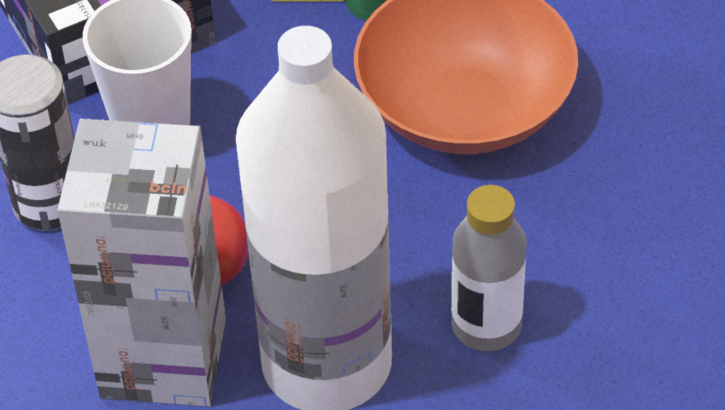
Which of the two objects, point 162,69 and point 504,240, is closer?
point 504,240

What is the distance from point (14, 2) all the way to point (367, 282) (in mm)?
421

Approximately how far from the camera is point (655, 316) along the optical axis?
1448mm

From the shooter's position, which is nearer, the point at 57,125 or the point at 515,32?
the point at 57,125

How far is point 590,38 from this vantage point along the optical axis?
5.271ft

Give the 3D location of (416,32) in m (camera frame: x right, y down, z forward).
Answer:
(0.040, -0.129, 1.586)

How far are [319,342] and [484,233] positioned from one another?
12.5 centimetres

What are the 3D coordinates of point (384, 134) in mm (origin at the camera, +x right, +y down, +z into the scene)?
(13, -41, 1248)

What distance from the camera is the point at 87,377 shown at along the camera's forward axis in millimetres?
1429

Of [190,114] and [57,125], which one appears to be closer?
[57,125]

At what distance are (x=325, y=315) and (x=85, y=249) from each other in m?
0.154

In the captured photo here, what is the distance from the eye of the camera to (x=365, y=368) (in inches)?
54.40

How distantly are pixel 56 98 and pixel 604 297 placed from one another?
39.4cm

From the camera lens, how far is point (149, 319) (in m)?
1.338

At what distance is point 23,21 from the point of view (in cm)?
157.8

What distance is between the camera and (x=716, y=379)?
1.415 meters

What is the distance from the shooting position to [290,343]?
135.1 centimetres

